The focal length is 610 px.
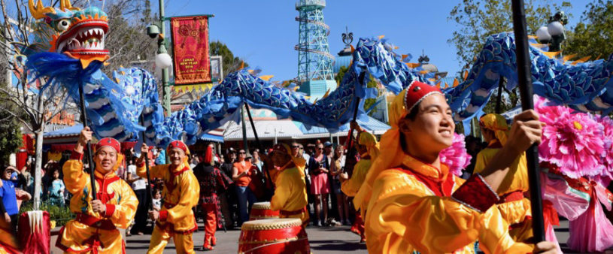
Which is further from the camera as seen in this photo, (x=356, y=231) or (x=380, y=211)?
(x=356, y=231)

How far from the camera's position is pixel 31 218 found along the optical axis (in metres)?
5.68

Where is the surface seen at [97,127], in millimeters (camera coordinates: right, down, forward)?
(-2398, 4, 7012)

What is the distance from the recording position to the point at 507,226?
252cm

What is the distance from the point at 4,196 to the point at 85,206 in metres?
2.09

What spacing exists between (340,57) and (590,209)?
5117 cm

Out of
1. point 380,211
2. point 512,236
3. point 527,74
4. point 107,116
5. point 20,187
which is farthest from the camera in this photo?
point 20,187

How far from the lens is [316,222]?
12.9 m

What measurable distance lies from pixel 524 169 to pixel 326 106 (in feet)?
13.9

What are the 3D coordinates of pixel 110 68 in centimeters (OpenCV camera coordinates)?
(-503, -149, 1566)

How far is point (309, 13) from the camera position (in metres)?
74.2

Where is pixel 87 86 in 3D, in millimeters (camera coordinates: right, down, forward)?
(-2215, -407, 6188)

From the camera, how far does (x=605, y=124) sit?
23.4 ft

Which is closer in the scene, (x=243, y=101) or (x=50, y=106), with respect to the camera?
(x=243, y=101)

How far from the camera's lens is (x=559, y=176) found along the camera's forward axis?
21.8ft

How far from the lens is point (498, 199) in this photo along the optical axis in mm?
2369

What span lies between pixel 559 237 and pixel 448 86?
2.98 metres

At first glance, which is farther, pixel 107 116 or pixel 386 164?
pixel 107 116

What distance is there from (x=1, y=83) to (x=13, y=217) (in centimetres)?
869

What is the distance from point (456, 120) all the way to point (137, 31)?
36.9 ft

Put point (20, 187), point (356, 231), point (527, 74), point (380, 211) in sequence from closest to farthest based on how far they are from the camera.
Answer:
point (527, 74)
point (380, 211)
point (356, 231)
point (20, 187)

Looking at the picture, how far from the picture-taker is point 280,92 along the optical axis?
9.47 m

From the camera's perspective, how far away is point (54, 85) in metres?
5.77
